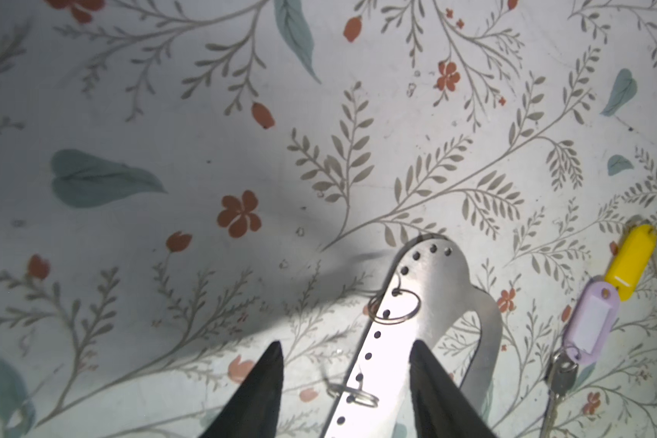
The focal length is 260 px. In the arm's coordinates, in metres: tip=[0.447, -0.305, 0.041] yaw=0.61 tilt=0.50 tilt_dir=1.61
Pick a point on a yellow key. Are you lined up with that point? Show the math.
Yellow key: at (630, 263)
Where the gripper would land: (332, 325)
Gap right in the picture ≈ 0.186 m
Gap up in the picture ≈ 0.014 m
Picture right, in the arm's axes = (cos(yaw), sin(yaw)) = (cos(0.61), sin(0.61)) = (0.820, 0.573)
Picture up, in the arm's axes = (-sin(yaw), cos(yaw)) = (-0.573, 0.820)
Move = gap right × picture right + gap up × picture up = 0.186 × (0.820, 0.573) + 0.014 × (-0.573, 0.820) = (0.144, 0.118) m
Target = tip + move = (0.447, -0.305) + (0.144, 0.118) = (0.591, -0.187) m
Length of the move = √(0.144² + 0.118²) = 0.186 m
Lined up (within 0.02 m)? 0.186 ≥ 0.02, so no
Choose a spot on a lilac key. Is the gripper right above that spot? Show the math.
Lilac key: at (594, 316)
Where the gripper would land: (332, 325)
Gap right in the picture ≈ 0.161 m
Gap up in the picture ≈ -0.015 m (measured in the arm's xy plane; from this camera angle, the point appears above the landing spot)
Picture right, in the arm's axes = (cos(yaw), sin(yaw)) = (cos(0.61), sin(0.61)) = (0.820, 0.573)
Picture up, in the arm's axes = (-sin(yaw), cos(yaw)) = (-0.573, 0.820)
Move = gap right × picture right + gap up × picture up = 0.161 × (0.820, 0.573) + (-0.015) × (-0.573, 0.820) = (0.141, 0.080) m
Target = tip + move = (0.447, -0.305) + (0.141, 0.080) = (0.588, -0.225) m
Length of the move = √(0.141² + 0.080²) = 0.162 m
Lined up (within 0.02 m)? 0.162 ≥ 0.02, so no
